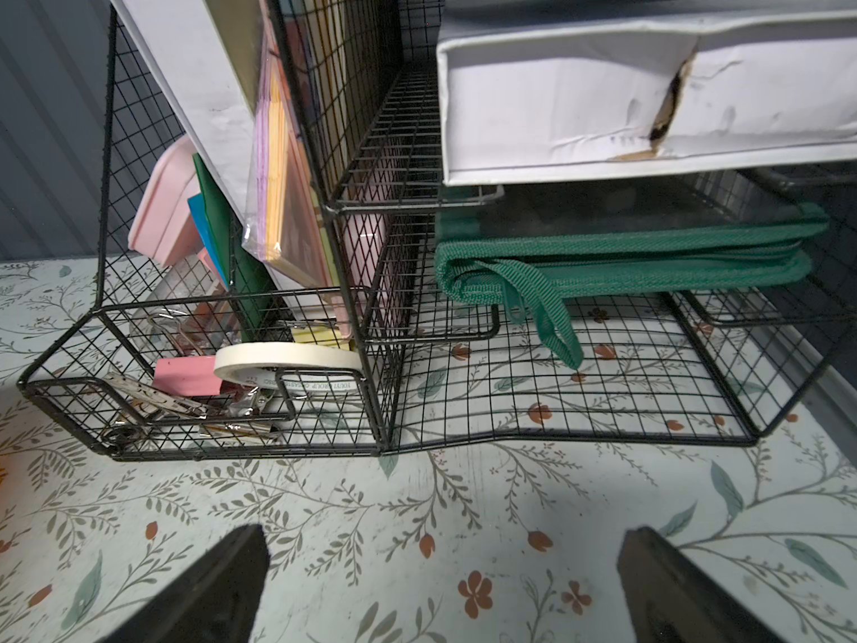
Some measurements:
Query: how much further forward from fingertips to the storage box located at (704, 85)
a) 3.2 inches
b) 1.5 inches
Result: a
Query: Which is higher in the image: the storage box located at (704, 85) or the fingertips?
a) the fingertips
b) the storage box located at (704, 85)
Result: b
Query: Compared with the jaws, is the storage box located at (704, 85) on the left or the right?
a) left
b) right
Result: b
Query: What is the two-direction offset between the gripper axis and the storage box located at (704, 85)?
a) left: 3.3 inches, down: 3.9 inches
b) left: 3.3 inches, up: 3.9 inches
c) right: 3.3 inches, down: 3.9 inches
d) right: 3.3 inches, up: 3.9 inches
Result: d
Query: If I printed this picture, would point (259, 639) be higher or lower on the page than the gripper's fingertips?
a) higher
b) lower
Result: b
